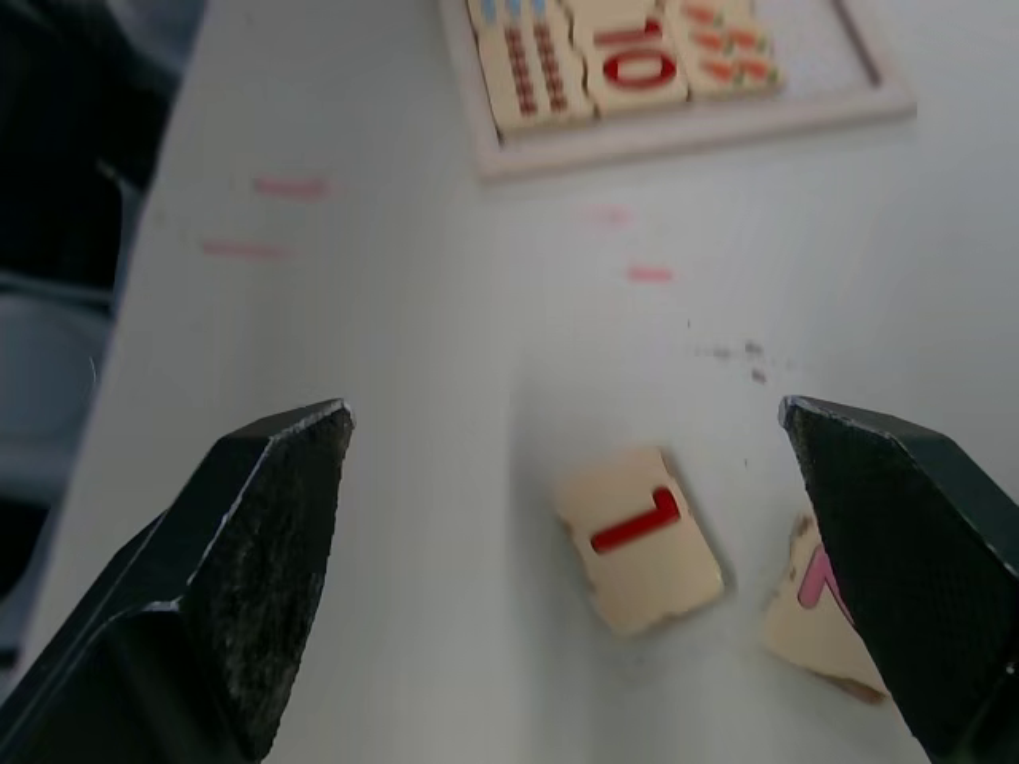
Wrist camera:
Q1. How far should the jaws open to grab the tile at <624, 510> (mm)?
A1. Roughly 27 mm

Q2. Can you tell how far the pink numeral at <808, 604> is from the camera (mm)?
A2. Roughly 135 mm

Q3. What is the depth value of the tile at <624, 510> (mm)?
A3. Roughly 140 mm

